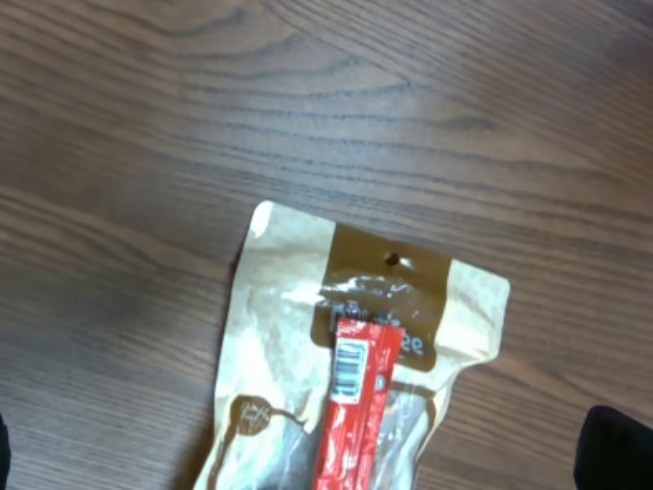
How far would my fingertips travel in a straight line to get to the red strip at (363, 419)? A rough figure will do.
19 centimeters
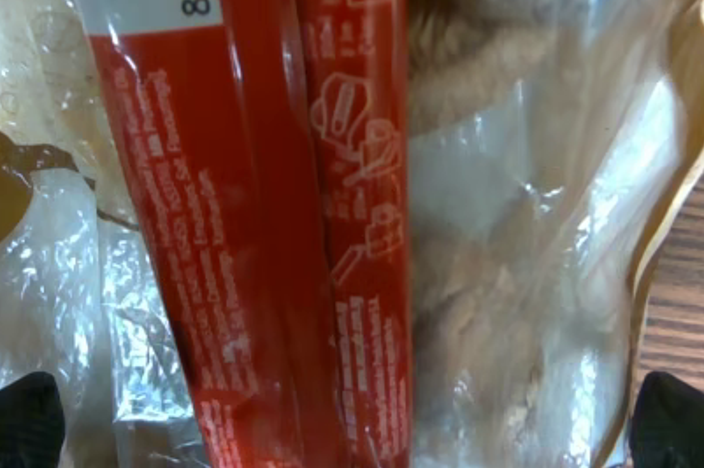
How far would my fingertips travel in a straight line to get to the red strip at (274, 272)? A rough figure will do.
5 centimeters
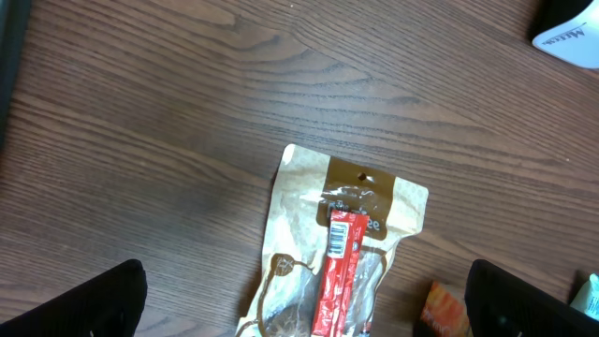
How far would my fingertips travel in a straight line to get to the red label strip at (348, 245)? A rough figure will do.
18 centimeters
